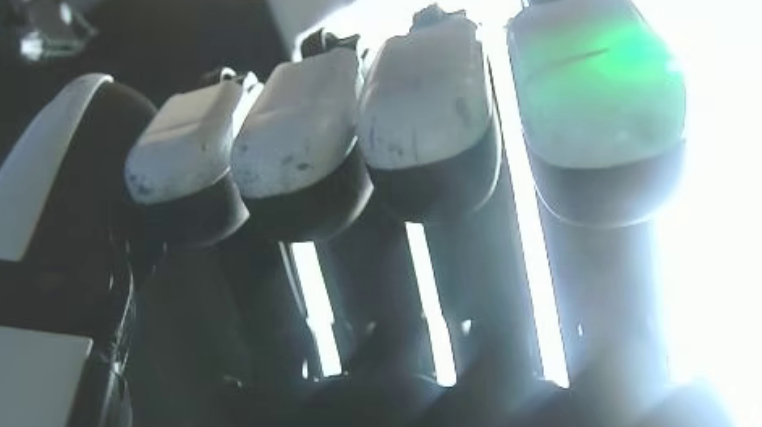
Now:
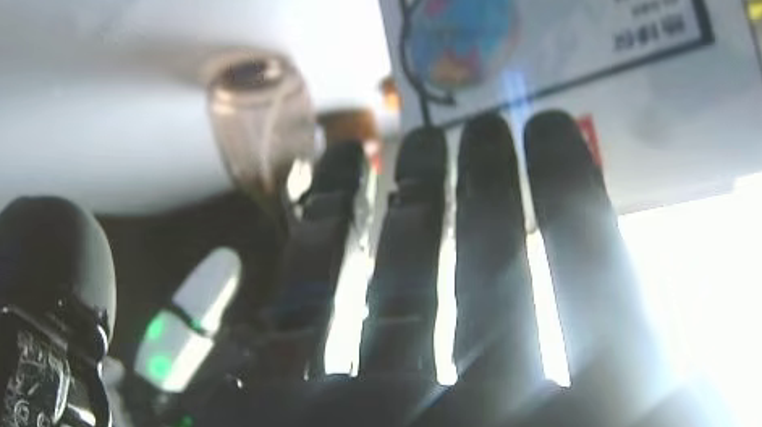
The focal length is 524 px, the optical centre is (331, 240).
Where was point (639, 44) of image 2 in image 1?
out of view
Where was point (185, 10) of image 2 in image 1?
out of view
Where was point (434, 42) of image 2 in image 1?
out of view
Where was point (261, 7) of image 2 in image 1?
out of view
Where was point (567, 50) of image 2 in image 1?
out of view
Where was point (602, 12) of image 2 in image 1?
out of view
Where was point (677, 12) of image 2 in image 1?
out of view
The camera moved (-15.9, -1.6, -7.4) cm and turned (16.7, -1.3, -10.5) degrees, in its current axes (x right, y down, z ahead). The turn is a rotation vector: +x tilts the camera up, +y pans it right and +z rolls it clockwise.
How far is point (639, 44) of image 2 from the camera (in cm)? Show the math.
Same point in image 1: out of view, so can't triangulate
Depth by eye ≈ 20.9 cm
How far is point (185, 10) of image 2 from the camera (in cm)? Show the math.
Same point in image 1: out of view, so can't triangulate
Depth by eye ≈ 31.3 cm
